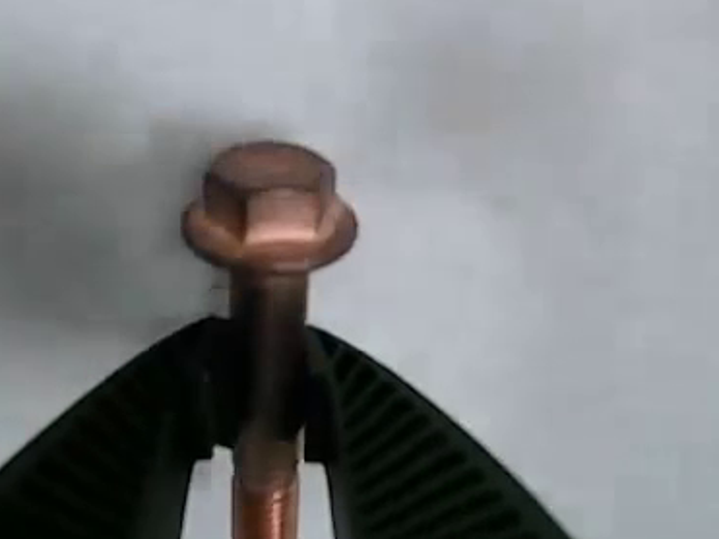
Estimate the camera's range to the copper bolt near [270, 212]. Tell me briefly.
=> 4.2 inches.
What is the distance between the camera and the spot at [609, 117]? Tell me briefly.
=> Somewhere near 4.6 inches.
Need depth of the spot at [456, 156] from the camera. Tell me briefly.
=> Depth: 4.7 inches.
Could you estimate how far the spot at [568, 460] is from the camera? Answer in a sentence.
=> Its depth is about 6.4 inches.
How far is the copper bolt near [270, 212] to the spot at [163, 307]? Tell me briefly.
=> Around 1.3 inches.
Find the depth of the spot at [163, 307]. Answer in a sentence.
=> Its depth is about 5.1 inches.
